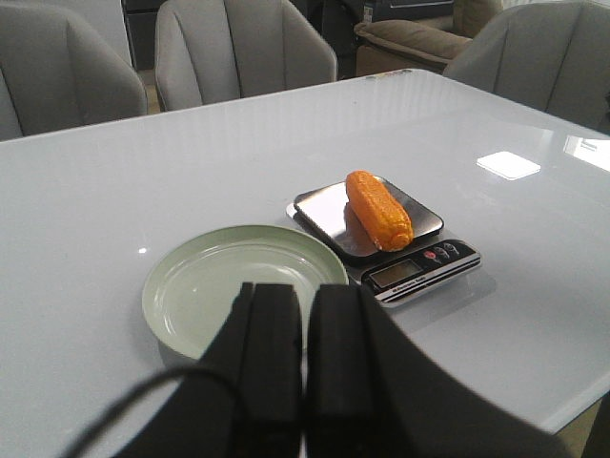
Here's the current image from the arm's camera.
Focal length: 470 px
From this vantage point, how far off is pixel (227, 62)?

124.6 cm

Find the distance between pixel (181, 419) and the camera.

6.7 cm

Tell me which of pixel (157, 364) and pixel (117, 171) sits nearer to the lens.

pixel (157, 364)

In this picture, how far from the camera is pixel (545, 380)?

40.4 cm

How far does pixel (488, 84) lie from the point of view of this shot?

115.8 cm

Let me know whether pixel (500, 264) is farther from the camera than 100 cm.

nope

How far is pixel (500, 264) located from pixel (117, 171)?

55.5 cm

